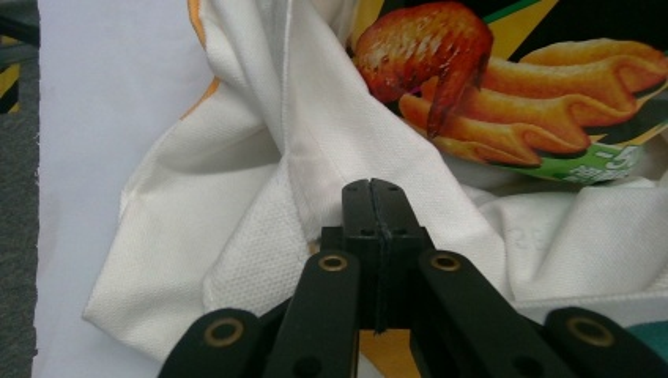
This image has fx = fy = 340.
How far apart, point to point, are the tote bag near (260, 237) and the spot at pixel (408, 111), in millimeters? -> About 75 millimeters.
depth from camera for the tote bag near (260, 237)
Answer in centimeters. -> About 9.3 centimeters.
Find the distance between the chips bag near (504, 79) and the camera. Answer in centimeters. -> About 11.1 centimeters.
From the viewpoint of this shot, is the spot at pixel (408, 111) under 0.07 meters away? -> No.
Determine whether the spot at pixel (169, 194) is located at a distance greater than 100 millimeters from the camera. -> Yes.
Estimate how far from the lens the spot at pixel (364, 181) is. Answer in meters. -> About 0.103 meters.
